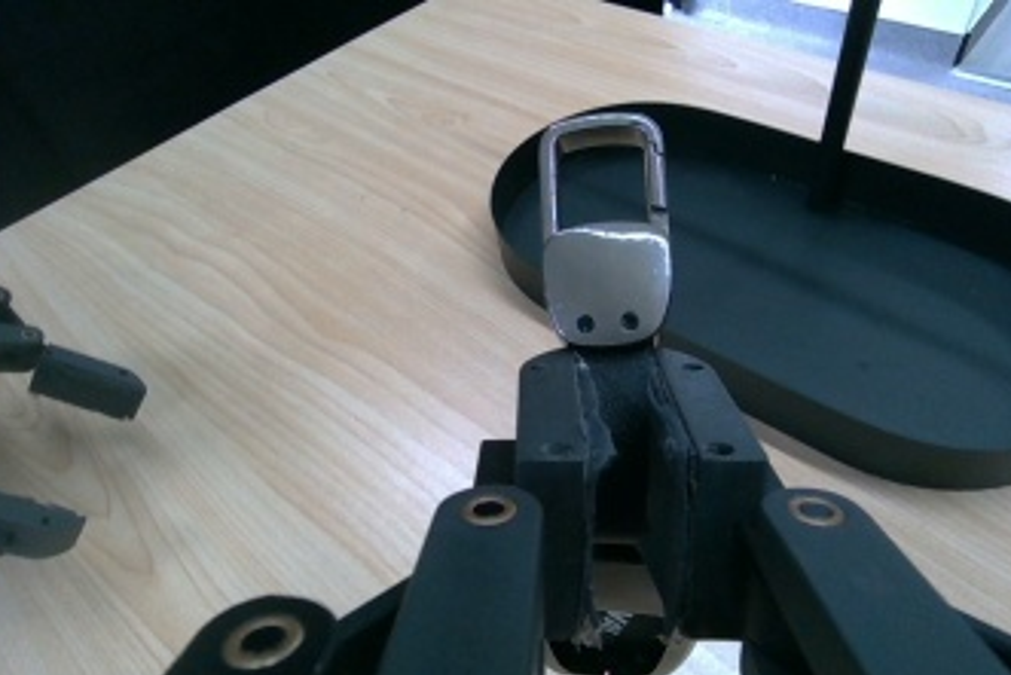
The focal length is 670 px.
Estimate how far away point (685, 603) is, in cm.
7.9
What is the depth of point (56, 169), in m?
1.04
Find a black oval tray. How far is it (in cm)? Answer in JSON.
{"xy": [908, 319], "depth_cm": 30.5}
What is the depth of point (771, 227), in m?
0.35
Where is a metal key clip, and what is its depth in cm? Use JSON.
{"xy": [606, 261], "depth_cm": 9.4}
